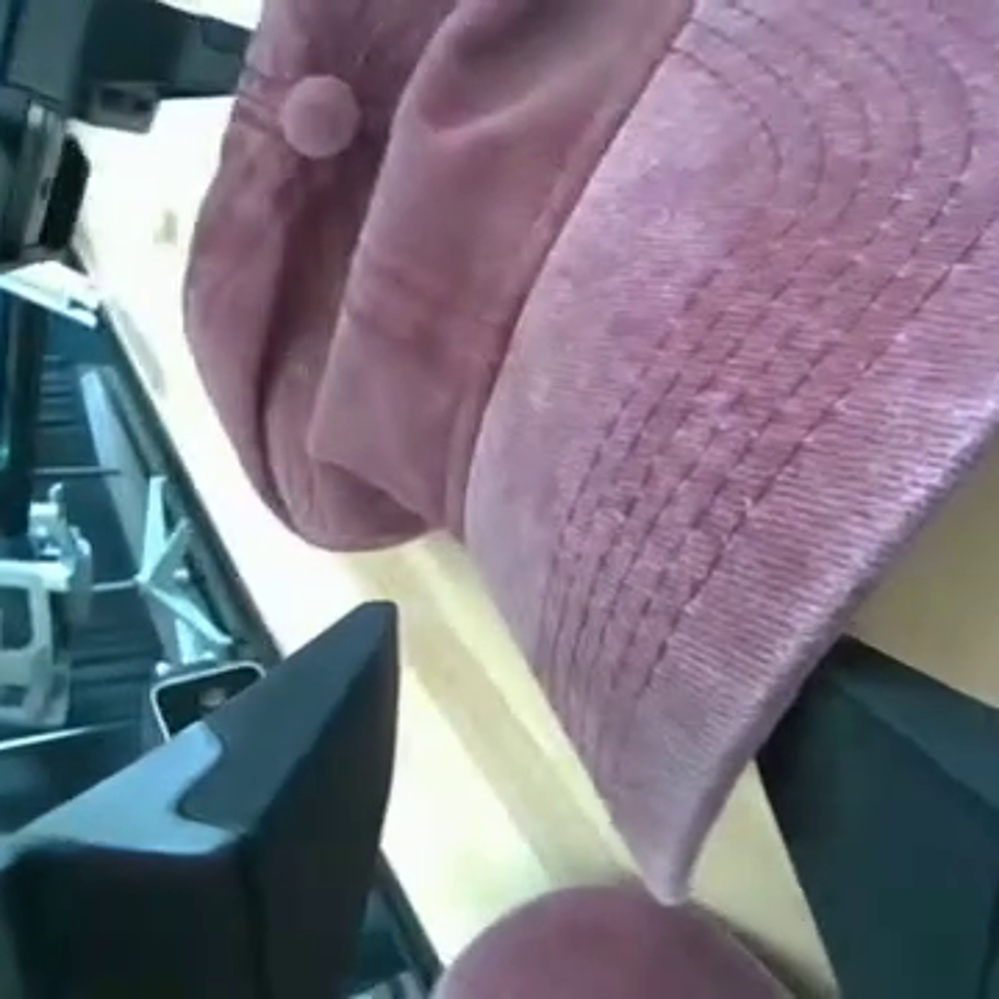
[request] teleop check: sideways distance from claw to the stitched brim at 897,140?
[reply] Right by 2.9 centimeters.
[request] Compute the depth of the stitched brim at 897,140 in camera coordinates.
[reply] Approx. 9.0 centimeters.
